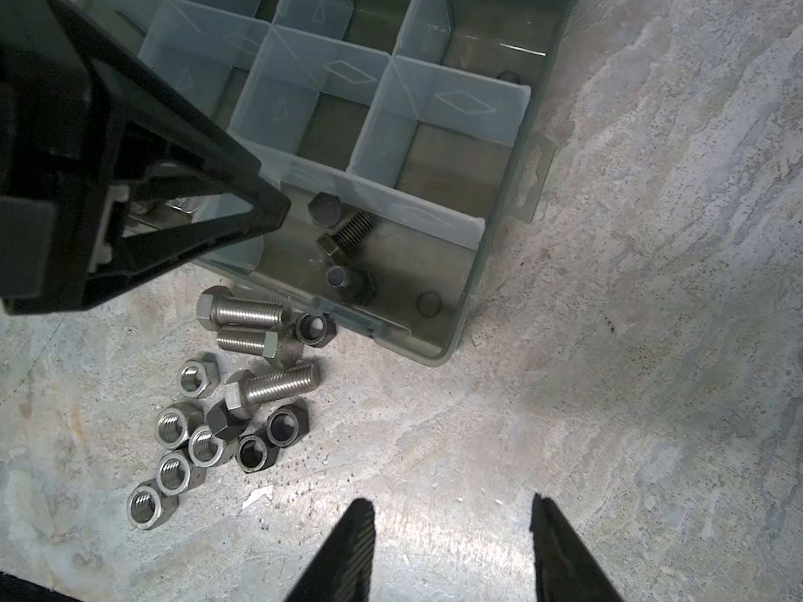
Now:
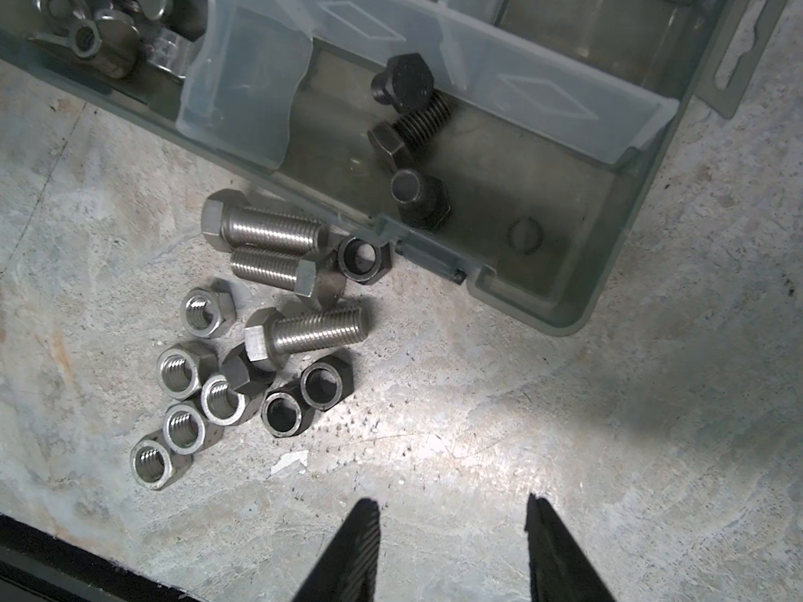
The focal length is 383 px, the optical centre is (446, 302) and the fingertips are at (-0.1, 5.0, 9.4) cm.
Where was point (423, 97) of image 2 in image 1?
[341, 220]
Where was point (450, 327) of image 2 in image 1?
[380, 375]
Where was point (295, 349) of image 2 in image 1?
[263, 400]
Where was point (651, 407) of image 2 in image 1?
[529, 422]
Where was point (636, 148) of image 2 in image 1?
[481, 243]
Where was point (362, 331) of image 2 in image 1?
[314, 382]
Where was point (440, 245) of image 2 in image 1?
[359, 314]
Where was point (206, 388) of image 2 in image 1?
[193, 438]
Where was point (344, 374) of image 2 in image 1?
[301, 417]
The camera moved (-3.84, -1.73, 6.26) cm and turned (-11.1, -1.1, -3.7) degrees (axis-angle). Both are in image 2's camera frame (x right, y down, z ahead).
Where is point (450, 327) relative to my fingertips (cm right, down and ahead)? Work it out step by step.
In image 1: (380, 375)
Lens distortion: small
With the camera's turn undone = (380, 375) rotated by (11.1, 1.1, 3.7) degrees = (386, 296)
Disparity in x = 386 − 450 = -64 px
Pixels from centre = 386 − 446 = -60 px
Depth = (focal length × move right − pixels from centre × move ahead) / disparity = (383 × (-3.84) − (-60) × 6.26) / (-64) = (-1470.72 − (-375.6)) / (-64) = -1095.12 / (-64) = 17.1 cm
Right of the camera = (x − centre x) × depth / focal length = (450 − 446) × 17.1 / 383 = 0.2 cm
Down from the camera = (y − centre y) × depth / focal length = (327 − 302) × 17.1 / 383 = 1.1 cm
Offset = (right, down, depth) − fingertips = (0.2, 1.1, 17.1) − (-0.1, 5.0, 9.4) = (0.3, -3.9, 7.7) cm
Between the fingers? no
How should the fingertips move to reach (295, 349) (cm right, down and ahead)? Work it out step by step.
In image 1: (263, 400)
Lens distortion: small, but non-square pixels can throw off triangulation
Depth ≈ 17.0 cm
Right of the camera = (x − centre x) × depth / focal length = (295 − 446) × 17.0 / 383 = -6.7 cm
Down from the camera = (y − centre y) × depth / focal length = (349 − 302) × 17.0 / 383 = 2.1 cm
Offset = (right, down, depth) − fingertips = (-6.7, 2.1, 17.0) − (-0.1, 5.0, 9.4) = (-6.6, -2.9, 7.6) cm
Between the fingers? no
